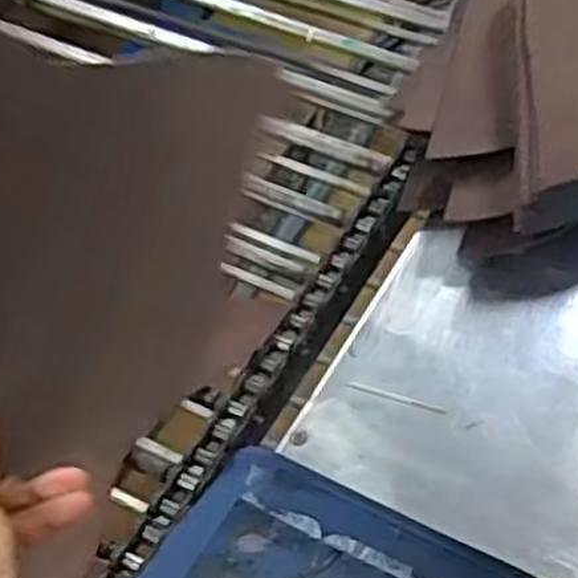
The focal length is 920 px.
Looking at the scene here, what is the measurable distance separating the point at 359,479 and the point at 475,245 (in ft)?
0.576

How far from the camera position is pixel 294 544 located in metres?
0.493

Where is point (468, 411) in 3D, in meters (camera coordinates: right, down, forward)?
(0.107, 0.074, 0.541)

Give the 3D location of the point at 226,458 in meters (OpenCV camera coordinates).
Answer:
(-0.037, 0.102, 0.545)

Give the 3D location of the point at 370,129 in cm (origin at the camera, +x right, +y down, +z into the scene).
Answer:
(6.0, -11.5, 68.9)

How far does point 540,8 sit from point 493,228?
155 mm

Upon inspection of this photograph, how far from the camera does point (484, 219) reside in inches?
23.79

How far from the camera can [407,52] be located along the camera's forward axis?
30.39 inches

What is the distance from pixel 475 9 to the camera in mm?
696

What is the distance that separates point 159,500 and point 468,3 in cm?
42.9

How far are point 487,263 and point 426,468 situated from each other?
0.497 ft

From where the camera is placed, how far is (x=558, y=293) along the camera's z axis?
605 mm

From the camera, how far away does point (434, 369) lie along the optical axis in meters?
0.560

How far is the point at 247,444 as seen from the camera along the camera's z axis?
0.557 metres

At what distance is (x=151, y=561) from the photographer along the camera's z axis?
0.515m

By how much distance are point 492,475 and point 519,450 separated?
23 mm

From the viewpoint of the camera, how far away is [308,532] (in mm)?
496

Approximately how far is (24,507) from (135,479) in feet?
0.615
